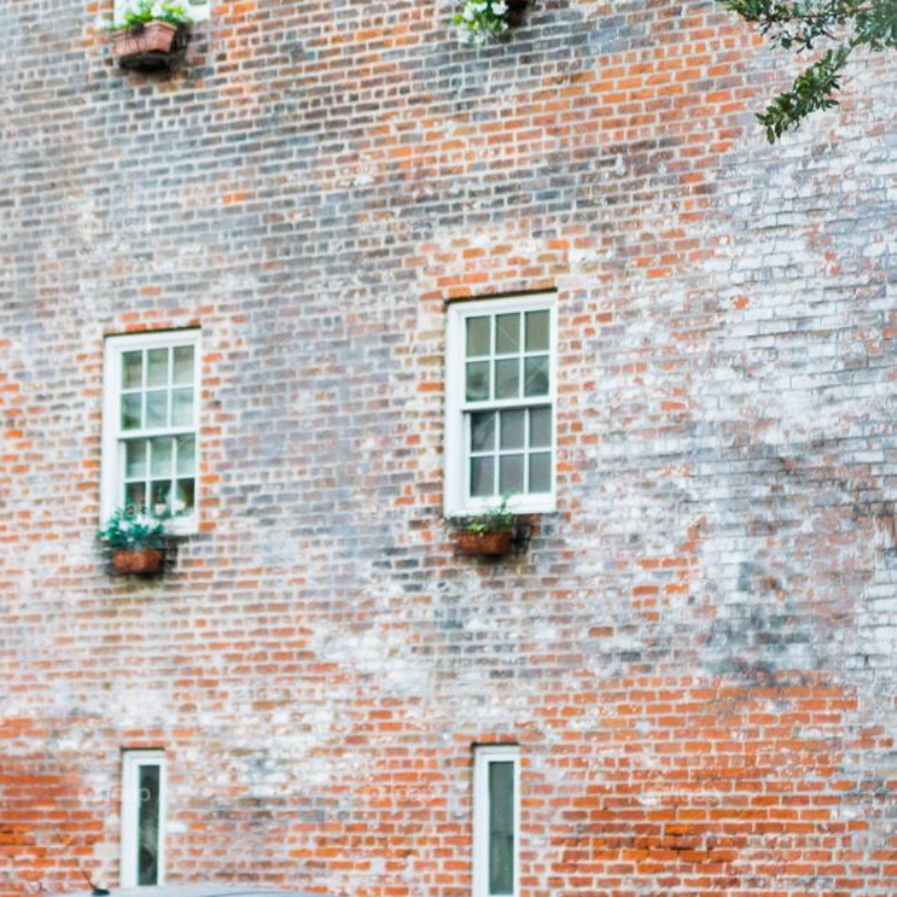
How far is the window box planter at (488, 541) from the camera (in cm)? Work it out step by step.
Edges: (455, 544), (515, 539)
Actual size: about 39.4 cm
Apparent size = sqrt((515 - 455)^2 + (544 - 539)^2) = 60 px
Focal length: about 2810 px
Depth = focal length * actual size / apparent size = 2810 * 39.4 / 60 = 1845.2 cm
